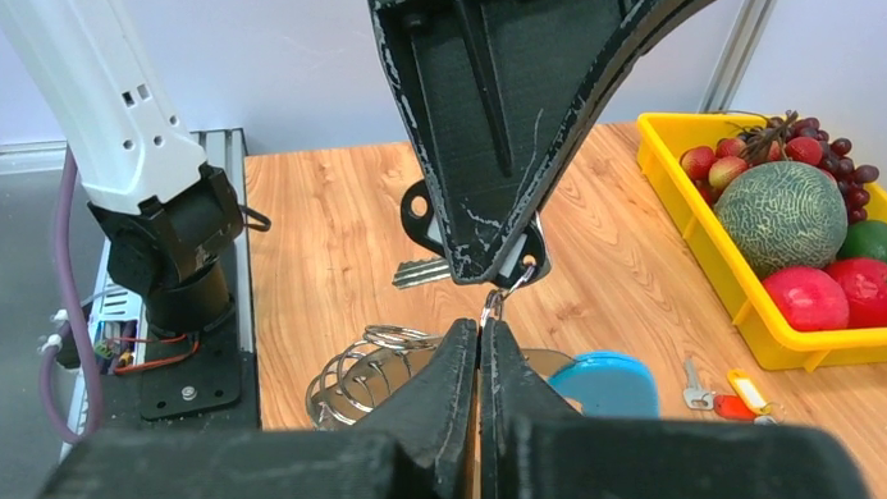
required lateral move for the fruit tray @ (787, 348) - Right
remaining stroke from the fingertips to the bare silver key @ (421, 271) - 2.9 centimeters
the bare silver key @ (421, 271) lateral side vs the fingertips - Left
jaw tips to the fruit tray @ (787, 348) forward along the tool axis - 16.7 centimeters
